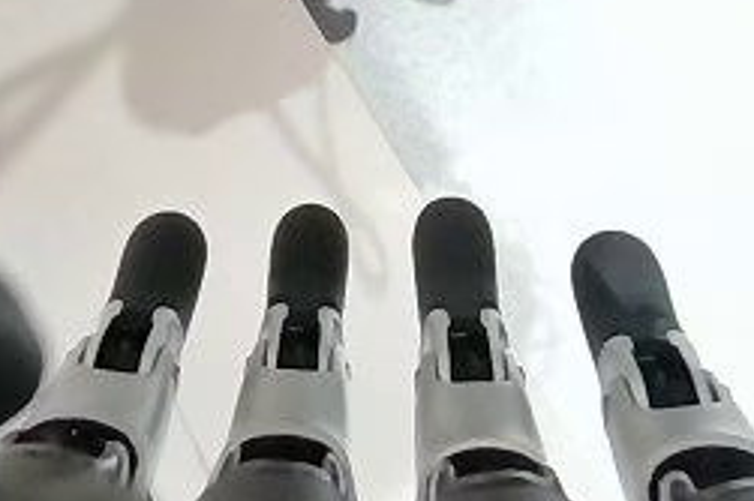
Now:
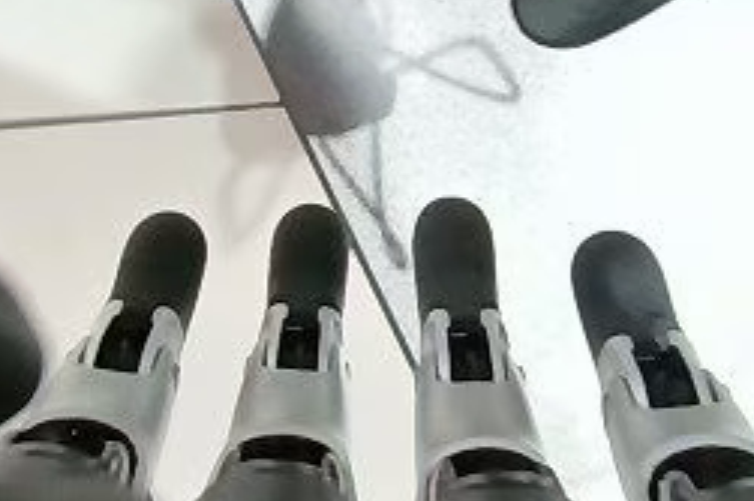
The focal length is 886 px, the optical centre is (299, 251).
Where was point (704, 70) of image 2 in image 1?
out of view
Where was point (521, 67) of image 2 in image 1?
out of view
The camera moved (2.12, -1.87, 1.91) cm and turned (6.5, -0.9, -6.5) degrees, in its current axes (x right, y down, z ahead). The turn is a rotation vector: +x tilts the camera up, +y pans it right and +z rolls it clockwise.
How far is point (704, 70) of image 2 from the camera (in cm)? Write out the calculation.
Match in image 1: out of view, so can't triangulate
Estimated depth ≈ 51.8 cm
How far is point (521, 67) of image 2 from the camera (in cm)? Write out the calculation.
Match in image 1: out of view, so can't triangulate
Estimated depth ≈ 54.2 cm
